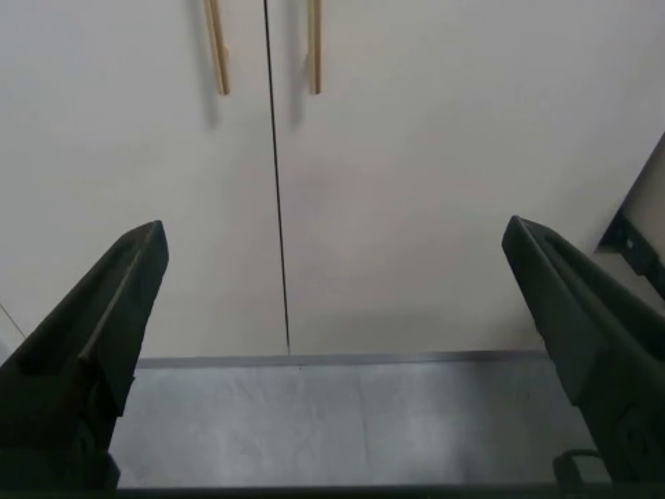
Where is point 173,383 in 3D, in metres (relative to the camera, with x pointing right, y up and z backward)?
(-0.271, -0.228, -0.753)

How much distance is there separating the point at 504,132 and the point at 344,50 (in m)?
0.174

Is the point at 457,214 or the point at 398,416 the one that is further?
the point at 398,416

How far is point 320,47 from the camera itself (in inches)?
14.31

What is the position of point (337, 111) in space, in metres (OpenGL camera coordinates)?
(0.004, 0.123, -0.406)

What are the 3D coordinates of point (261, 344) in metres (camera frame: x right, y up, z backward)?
(-0.102, -0.134, -0.637)

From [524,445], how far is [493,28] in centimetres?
61.7

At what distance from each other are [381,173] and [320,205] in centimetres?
7.1

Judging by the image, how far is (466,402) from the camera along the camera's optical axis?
29.85 inches

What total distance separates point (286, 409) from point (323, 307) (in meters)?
0.242

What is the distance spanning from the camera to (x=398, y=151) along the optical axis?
44.2 centimetres

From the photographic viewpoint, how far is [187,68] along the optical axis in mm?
369

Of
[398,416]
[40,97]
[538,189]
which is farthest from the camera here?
[398,416]

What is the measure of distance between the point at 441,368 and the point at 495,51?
55.9 cm

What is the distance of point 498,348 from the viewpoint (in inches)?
27.13

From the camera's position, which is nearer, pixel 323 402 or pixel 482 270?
pixel 482 270

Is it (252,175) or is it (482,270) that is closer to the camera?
(252,175)

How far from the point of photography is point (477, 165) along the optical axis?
18.11 inches

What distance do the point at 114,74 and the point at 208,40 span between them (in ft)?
0.285

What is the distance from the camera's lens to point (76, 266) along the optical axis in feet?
1.692

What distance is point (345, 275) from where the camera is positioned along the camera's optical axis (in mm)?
554

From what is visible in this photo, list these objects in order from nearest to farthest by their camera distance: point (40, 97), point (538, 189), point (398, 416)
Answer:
1. point (40, 97)
2. point (538, 189)
3. point (398, 416)

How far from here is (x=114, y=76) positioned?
36.9cm
